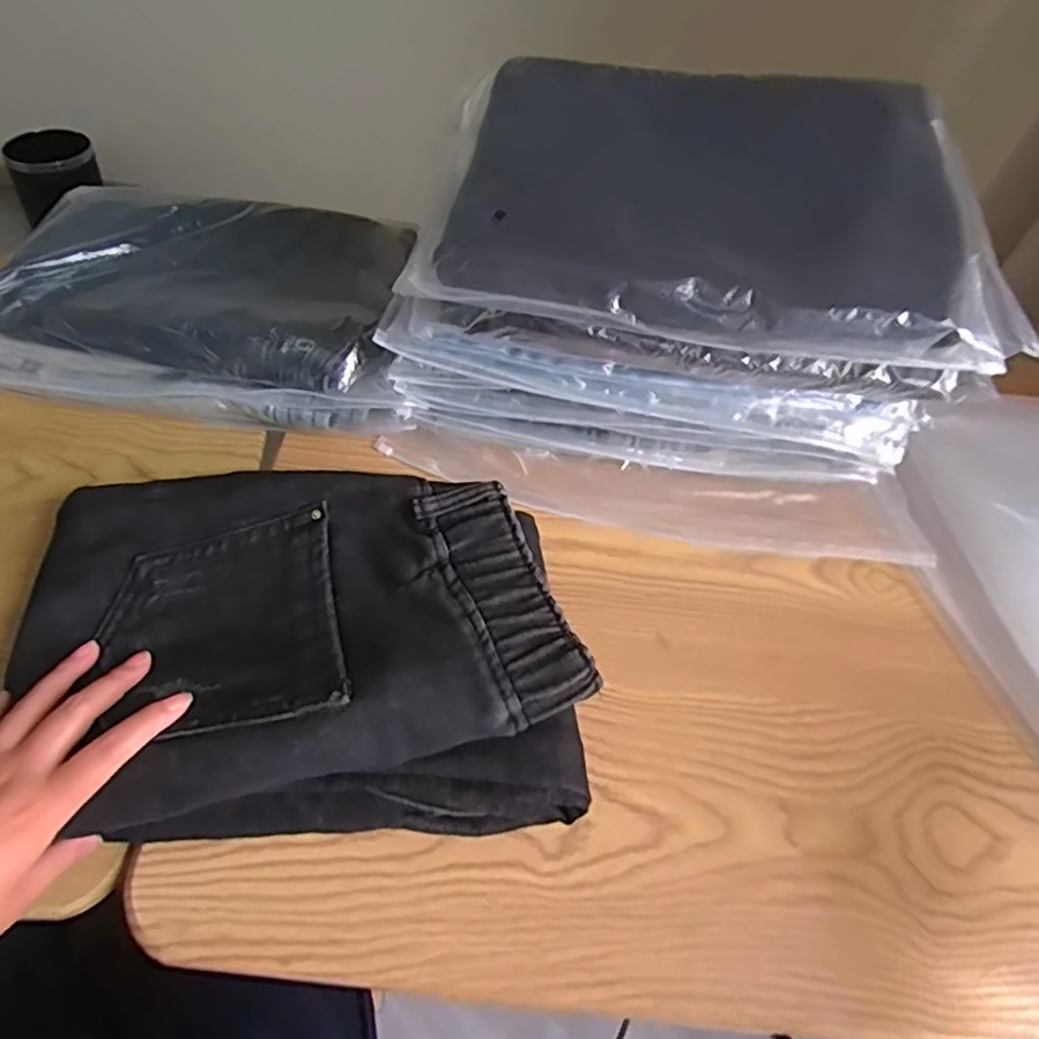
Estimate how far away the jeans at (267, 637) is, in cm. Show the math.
Endpoints: (4, 687), (598, 669)
Actual span ≈ 36.1 cm
Apparent span = √((598 - 4)² + (687 - 669)²) = 594 px
Focal length ≈ 670 px
Distance = focal length · actual span / apparent span = 670 · 36.1 / 594 = 40.7 cm
